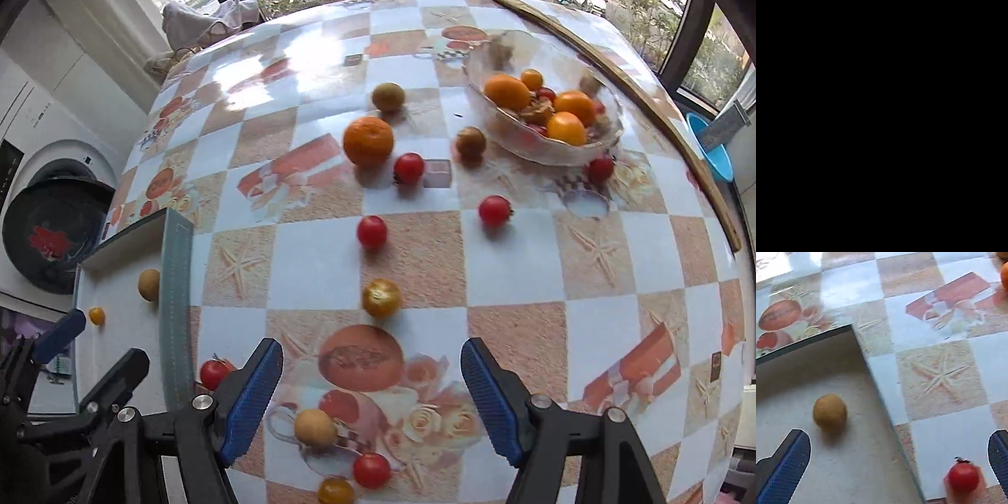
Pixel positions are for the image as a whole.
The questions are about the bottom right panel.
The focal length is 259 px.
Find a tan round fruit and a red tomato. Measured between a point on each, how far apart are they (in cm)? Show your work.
Tan round fruit: pixel (830, 407), depth: about 18.1 cm
Red tomato: pixel (964, 476), depth: about 15.9 cm
Gap in the image plane: about 10.4 cm
Depth gap = 18.1 - 15.9 = 2.2 cm
Distance = sqrt(gap in the image plane^2 + depth gap^2) = sqrt(10.4^2 + 2.2^2) = 10.6 cm
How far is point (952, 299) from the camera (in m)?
0.25
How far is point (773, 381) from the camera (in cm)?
21.4
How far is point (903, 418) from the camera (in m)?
0.20
